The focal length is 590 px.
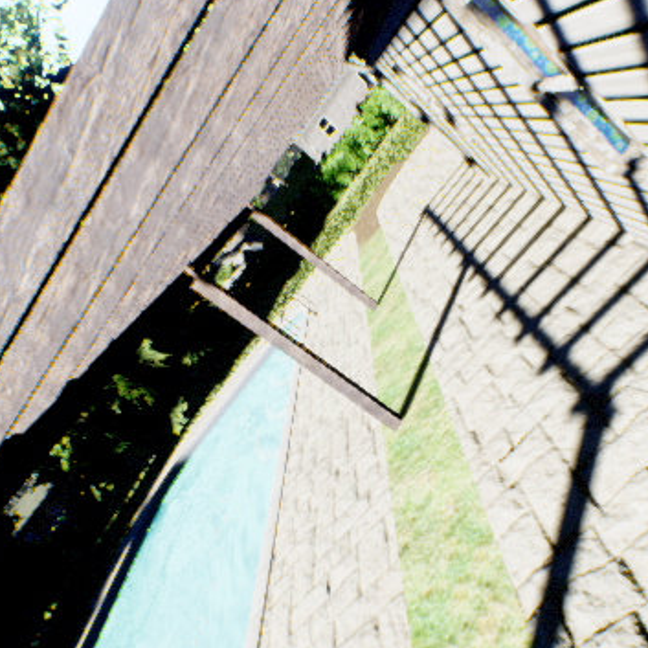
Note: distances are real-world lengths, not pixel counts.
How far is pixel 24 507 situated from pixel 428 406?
2994 inches

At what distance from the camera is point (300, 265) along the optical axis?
28.9 m

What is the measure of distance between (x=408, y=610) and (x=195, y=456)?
19750mm

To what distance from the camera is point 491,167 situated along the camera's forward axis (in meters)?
9.48

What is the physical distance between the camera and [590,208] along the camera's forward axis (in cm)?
582

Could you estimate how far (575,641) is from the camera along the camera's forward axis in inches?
119

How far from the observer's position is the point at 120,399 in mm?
27396

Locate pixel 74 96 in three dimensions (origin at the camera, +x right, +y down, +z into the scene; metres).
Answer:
(-0.56, -0.50, 1.45)

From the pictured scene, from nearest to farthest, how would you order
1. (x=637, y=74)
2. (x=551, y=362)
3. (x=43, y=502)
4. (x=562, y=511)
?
(x=637, y=74) → (x=562, y=511) → (x=551, y=362) → (x=43, y=502)

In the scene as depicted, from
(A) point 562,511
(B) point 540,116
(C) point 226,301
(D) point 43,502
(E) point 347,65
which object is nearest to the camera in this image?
(A) point 562,511

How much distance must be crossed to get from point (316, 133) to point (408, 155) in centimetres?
3153

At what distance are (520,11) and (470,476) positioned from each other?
348cm

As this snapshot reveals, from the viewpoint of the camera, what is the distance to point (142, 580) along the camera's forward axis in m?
18.7

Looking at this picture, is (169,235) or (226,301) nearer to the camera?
(169,235)

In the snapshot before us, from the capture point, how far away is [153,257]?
4.02 metres

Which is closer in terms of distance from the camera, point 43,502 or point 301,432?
point 301,432

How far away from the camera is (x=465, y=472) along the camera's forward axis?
16.7ft

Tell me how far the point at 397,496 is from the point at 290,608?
185 centimetres

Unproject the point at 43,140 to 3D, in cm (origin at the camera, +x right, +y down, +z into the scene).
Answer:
(-65, -41, 148)

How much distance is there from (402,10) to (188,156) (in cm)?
283

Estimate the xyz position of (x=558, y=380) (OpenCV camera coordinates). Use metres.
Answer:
(1.98, 0.50, 4.79)

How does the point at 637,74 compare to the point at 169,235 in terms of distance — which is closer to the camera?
the point at 637,74

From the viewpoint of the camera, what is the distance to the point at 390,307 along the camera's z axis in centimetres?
1076
